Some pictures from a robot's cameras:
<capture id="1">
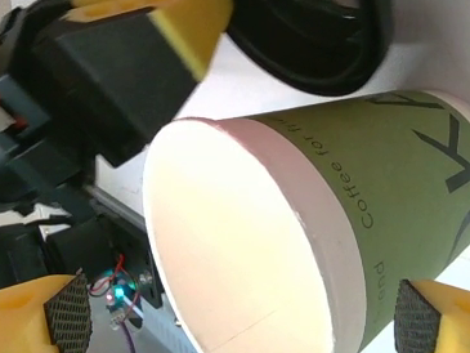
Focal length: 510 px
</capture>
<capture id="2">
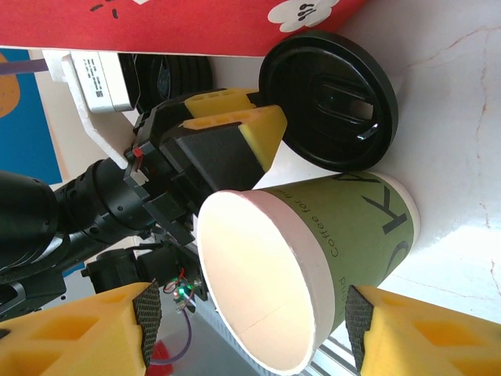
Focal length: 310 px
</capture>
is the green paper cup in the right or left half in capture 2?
right
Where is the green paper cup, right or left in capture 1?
right
